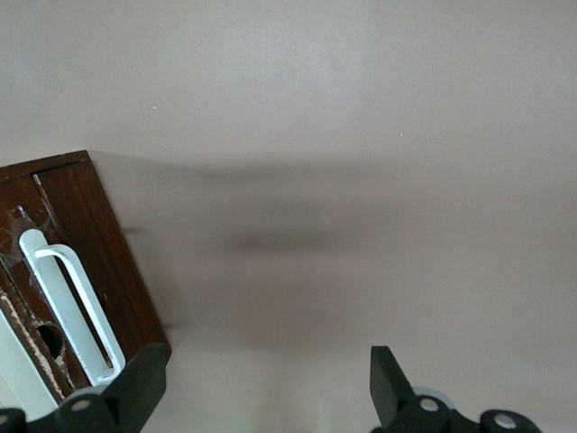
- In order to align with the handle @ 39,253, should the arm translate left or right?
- Left
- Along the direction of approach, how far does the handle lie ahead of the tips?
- 0.189 m
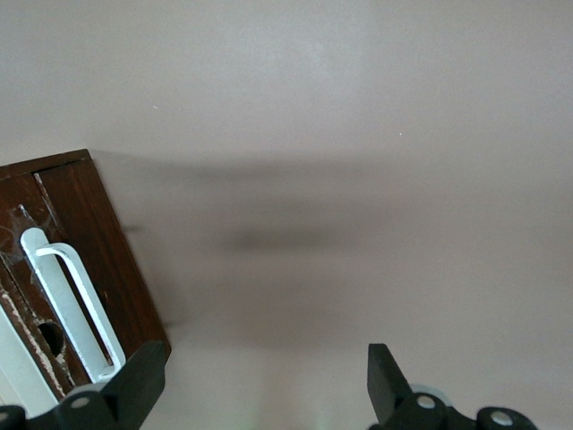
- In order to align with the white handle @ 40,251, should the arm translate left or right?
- Left
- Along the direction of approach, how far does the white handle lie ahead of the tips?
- 0.189 m
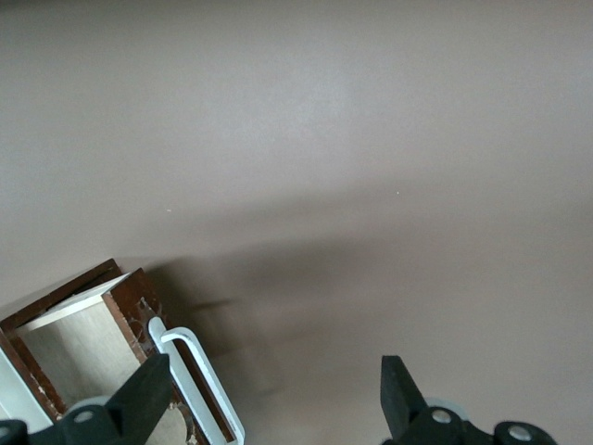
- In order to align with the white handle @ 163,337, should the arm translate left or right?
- Left
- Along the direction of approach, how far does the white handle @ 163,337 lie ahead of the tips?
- 0.210 m
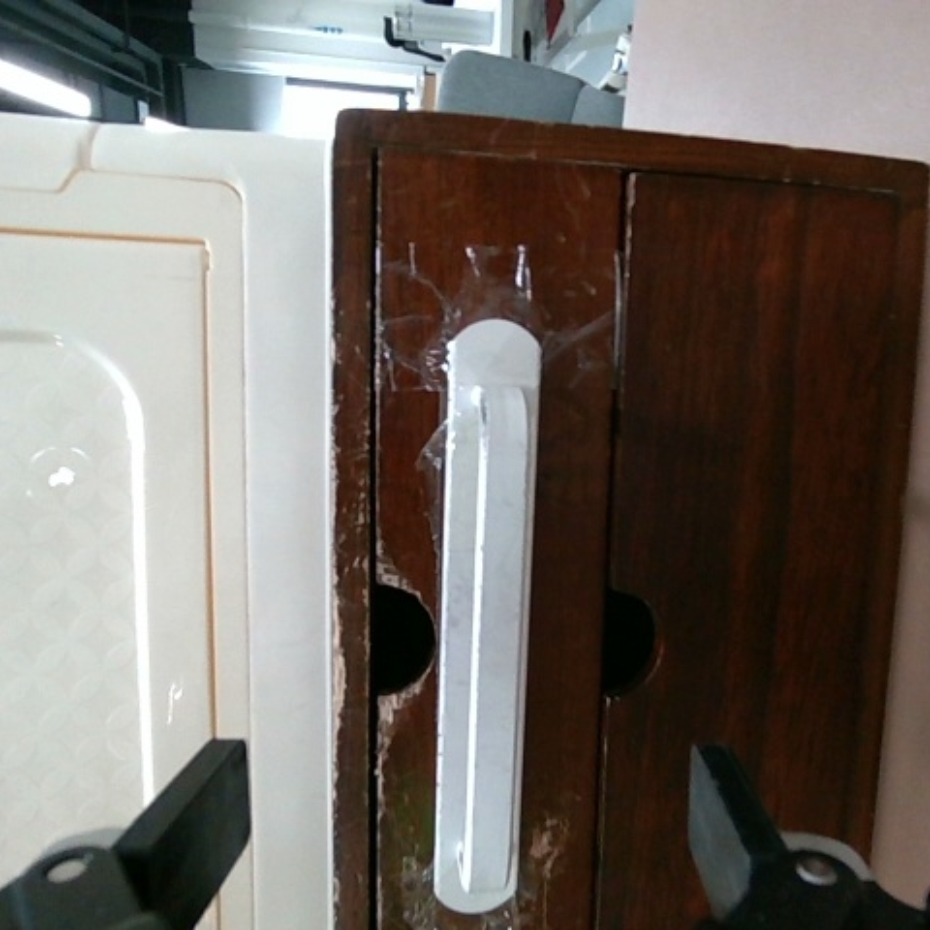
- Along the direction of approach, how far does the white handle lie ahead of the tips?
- 0.095 m
